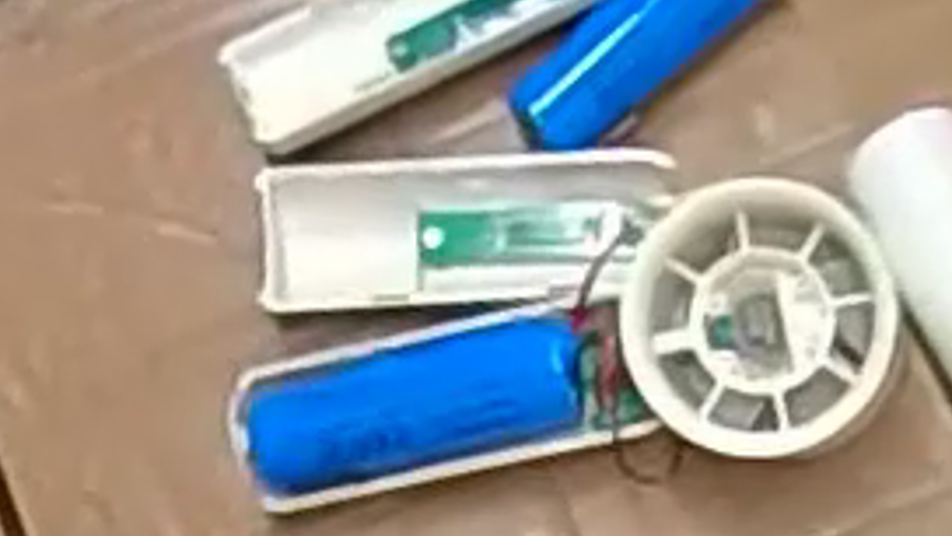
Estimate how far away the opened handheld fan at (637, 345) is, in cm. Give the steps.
Endpoints: (234, 396), (904, 332)
Real size ≈ 15.0 cm
Apparent size = √((904 − 234)² + (396 − 332)²) = 673 px
Focal length ≈ 2180 px
Distance = focal length × real size ÷ apparent size = 2180 × 15.0 ÷ 673 = 48.6 cm
